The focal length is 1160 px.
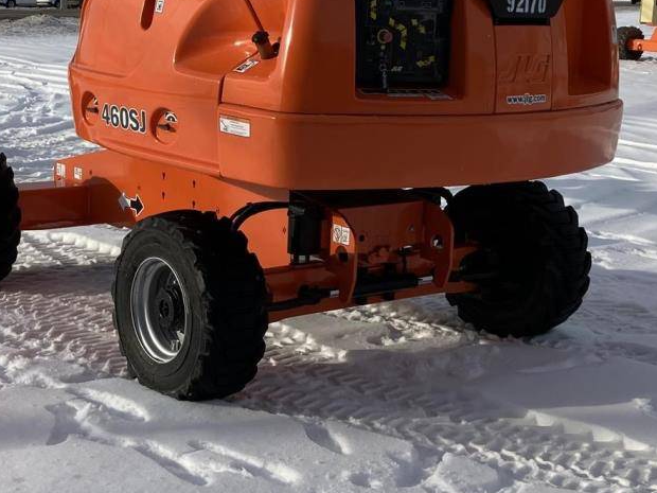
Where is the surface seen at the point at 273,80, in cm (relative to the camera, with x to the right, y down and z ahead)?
(-21, -63, 438)

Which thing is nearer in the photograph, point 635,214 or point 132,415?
point 132,415

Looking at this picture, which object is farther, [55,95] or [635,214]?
[55,95]

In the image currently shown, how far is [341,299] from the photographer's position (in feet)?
16.6

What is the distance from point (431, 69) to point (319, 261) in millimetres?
1055

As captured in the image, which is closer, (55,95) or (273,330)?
(273,330)

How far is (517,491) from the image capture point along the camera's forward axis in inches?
163

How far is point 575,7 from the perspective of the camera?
5.16 metres

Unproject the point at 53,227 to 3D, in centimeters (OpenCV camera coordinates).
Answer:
(-158, -11, 655)

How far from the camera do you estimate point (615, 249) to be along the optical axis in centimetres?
777

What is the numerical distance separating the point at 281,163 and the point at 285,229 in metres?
0.91

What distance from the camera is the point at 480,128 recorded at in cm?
466

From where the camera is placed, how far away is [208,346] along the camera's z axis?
4.58 m

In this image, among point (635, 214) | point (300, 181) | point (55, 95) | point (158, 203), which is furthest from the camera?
point (55, 95)

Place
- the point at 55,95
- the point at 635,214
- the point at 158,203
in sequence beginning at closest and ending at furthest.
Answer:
the point at 158,203
the point at 635,214
the point at 55,95

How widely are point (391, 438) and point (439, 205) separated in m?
1.32

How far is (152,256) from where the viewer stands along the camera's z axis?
16.0 feet

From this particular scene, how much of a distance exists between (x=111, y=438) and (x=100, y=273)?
8.84 ft

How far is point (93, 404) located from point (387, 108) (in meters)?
1.71

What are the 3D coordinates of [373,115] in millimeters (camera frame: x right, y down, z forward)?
(171, -505, 4431)

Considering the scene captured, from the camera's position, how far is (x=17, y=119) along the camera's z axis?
44.3ft

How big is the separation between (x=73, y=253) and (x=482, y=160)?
358 centimetres

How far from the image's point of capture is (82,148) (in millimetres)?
11798
